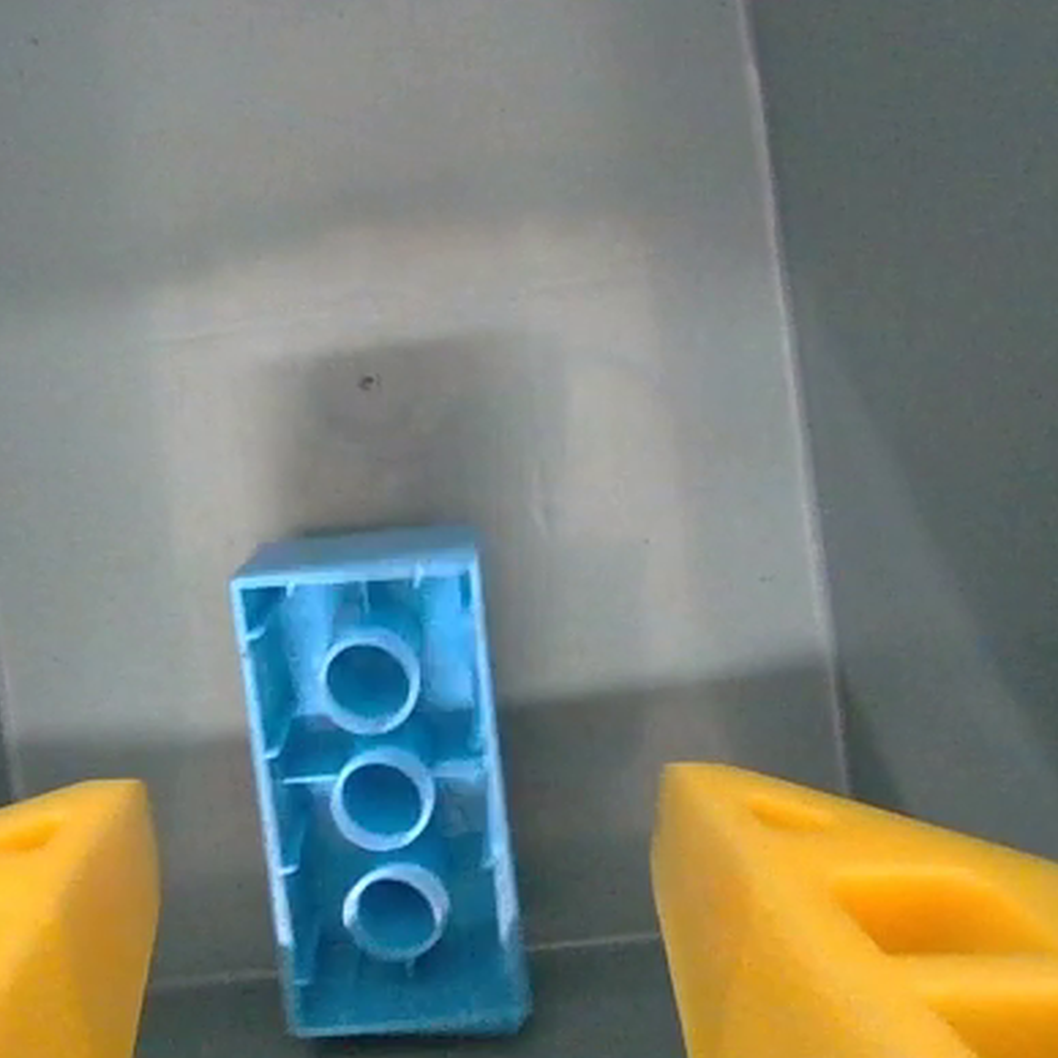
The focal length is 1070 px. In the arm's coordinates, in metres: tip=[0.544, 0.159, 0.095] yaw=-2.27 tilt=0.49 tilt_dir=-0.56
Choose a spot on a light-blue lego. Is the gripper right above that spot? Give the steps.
Light-blue lego: pixel (383, 786)
Where the gripper would land: (426, 708)
Gap right in the image: about -0.005 m
Gap up in the image: about -0.011 m
Image right, in the arm's axes = (cos(yaw), sin(yaw)) = (cos(-2.27), sin(-2.27)) = (-0.644, -0.765)
Image up, in the arm's axes = (-sin(yaw), cos(yaw)) = (0.765, -0.644)
Move = gap right * image right + gap up * image up = -0.005 * (-0.644, -0.765) + (-0.011) * (0.765, -0.644) = (-0.005, 0.011) m
New position = tip + move = (0.544, 0.159) + (-0.005, 0.011) = (0.539, 0.170) m
Length of the move = sqrt((-0.005)^2 + 0.011^2) = 0.012 m
Lined up (within 0.02 m)? 0.012 < 0.02, so yes
